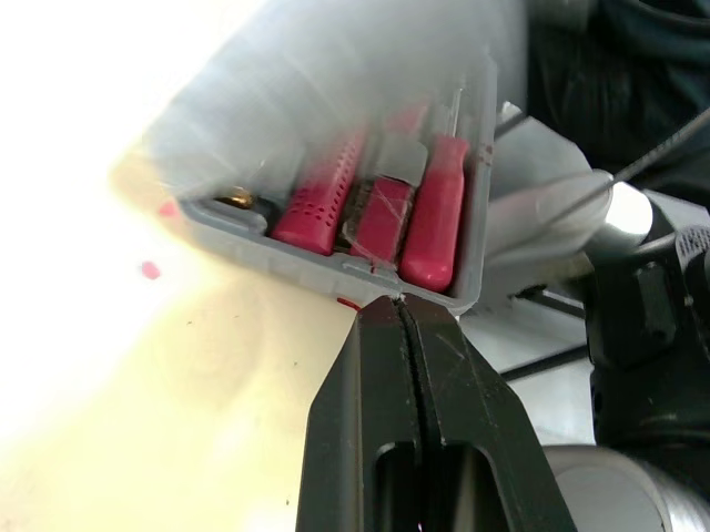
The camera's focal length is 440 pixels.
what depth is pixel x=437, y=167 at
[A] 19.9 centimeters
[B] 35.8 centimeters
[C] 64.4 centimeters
[A] 19.9 centimeters
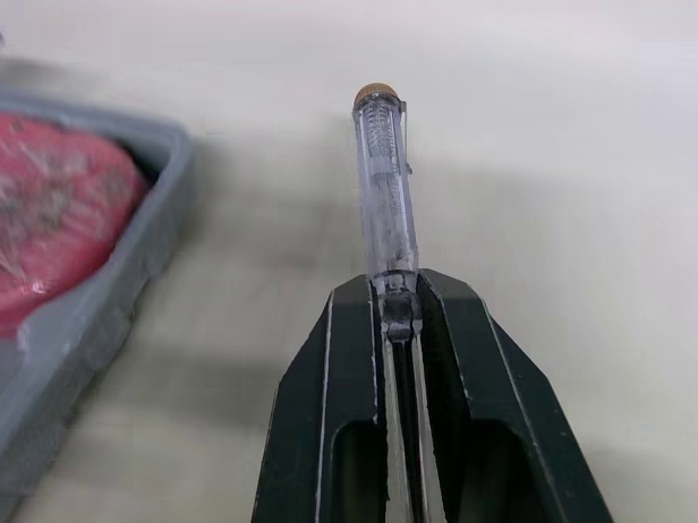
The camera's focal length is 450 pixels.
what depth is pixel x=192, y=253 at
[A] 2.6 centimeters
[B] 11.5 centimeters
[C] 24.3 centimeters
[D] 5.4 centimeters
[B] 11.5 centimeters
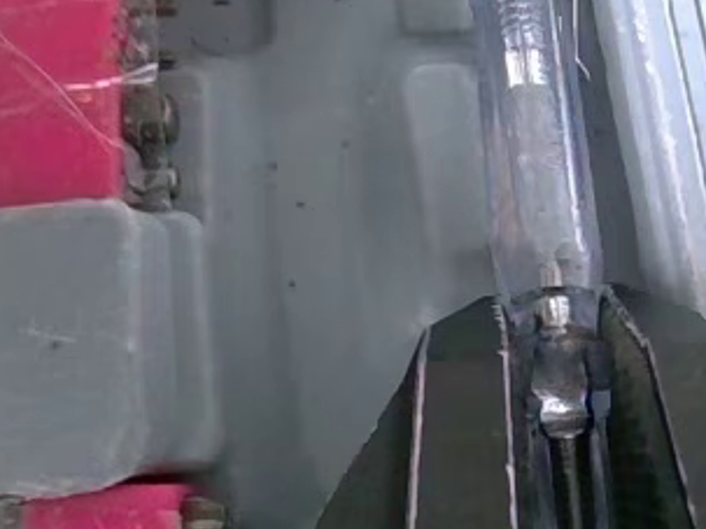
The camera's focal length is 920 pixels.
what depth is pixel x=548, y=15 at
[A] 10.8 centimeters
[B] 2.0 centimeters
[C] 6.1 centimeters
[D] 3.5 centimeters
[A] 10.8 centimeters
